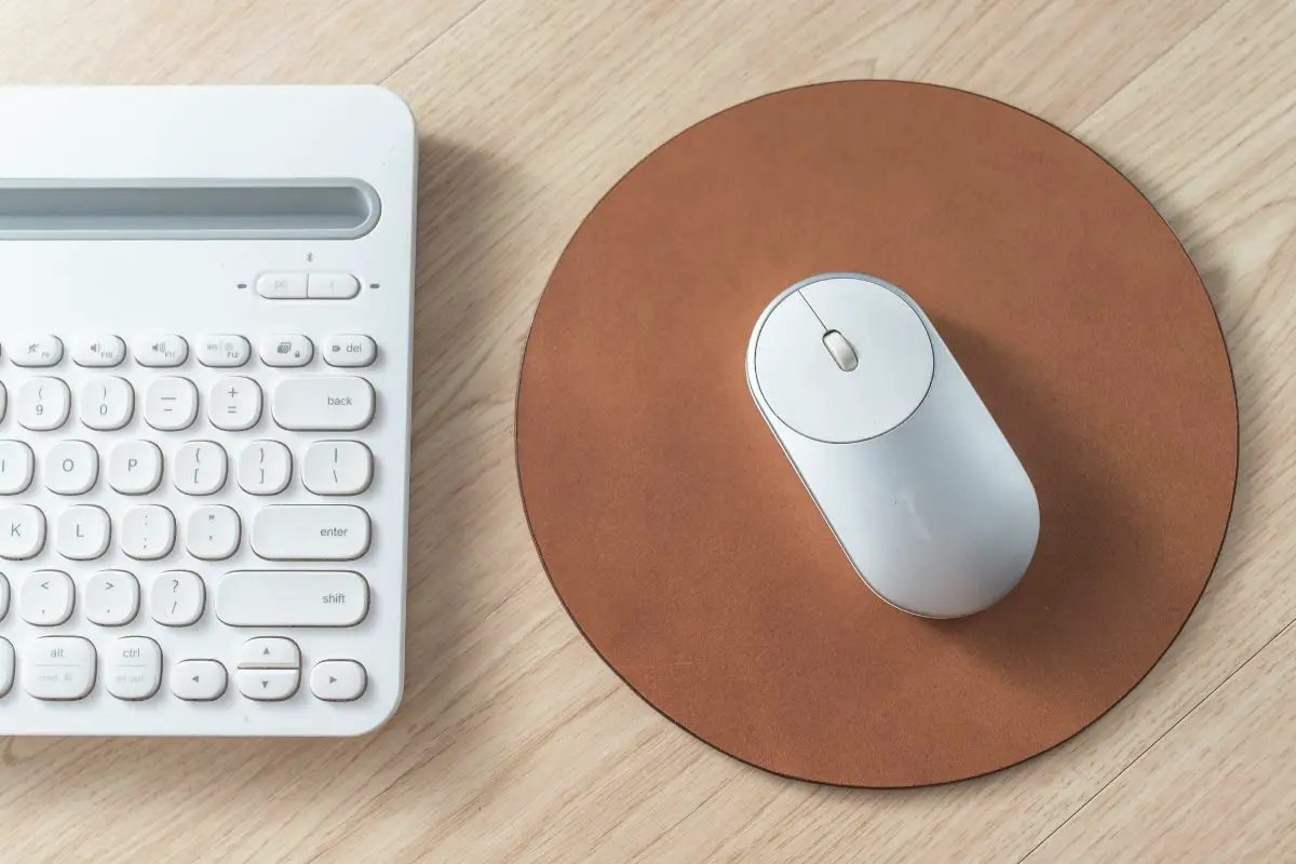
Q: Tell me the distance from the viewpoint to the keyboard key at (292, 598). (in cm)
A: 49.7 cm.
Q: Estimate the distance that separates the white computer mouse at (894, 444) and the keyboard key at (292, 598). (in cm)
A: 18.5 cm.
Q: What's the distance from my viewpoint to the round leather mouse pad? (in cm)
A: 51.0 cm.
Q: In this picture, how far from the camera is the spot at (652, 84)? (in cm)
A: 54.0 cm.
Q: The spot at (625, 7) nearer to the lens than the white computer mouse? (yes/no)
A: No.
